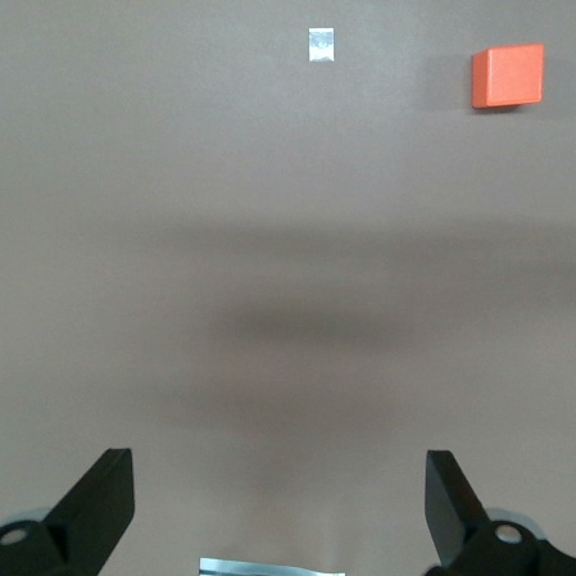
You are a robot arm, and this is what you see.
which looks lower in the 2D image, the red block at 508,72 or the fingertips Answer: In the 2D image, the fingertips appear lower than the red block at 508,72.
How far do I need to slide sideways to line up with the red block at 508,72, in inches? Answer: Approximately 7.3in to the right.
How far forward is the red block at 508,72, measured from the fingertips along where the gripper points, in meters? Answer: The red block at 508,72: 0.298m.
